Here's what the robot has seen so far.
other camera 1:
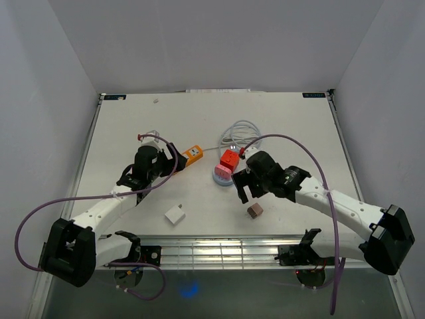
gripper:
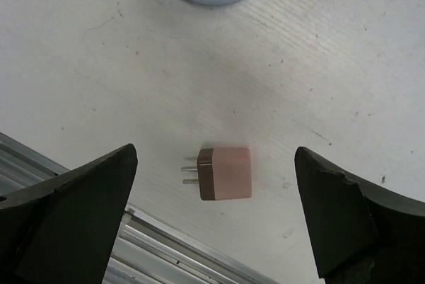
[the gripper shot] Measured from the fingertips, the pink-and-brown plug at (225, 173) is 0.086m away.
